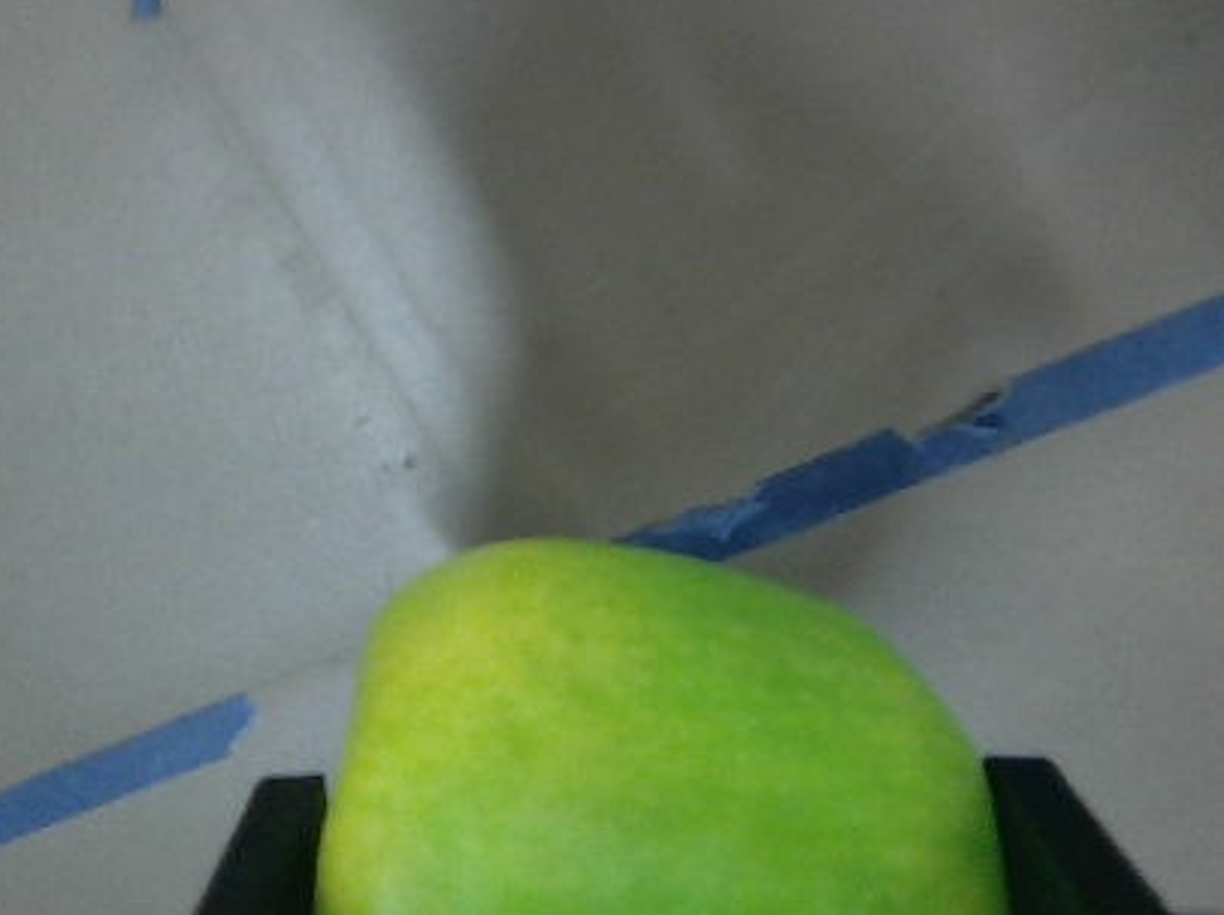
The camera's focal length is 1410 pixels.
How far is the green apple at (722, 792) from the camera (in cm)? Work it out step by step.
True size ≈ 6.8 cm
Edge pixels: (336, 792), (986, 792)
Size in pixels = 986 - 336 = 650 px
Distance from the camera = focal length × true size / size in pixels = 1410 × 6.8 / 650 = 14.8 cm
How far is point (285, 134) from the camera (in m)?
0.182
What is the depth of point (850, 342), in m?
0.187
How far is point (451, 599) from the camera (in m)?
0.162
